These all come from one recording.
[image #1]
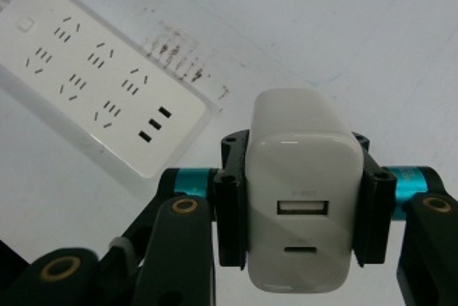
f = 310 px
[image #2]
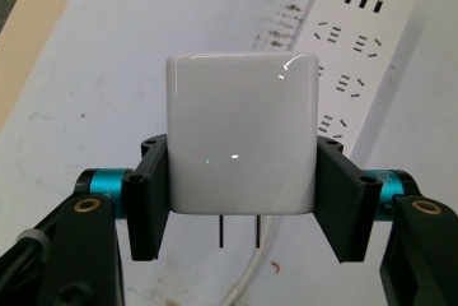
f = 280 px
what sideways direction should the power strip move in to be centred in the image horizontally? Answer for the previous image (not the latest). right
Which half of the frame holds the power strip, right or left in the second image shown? right
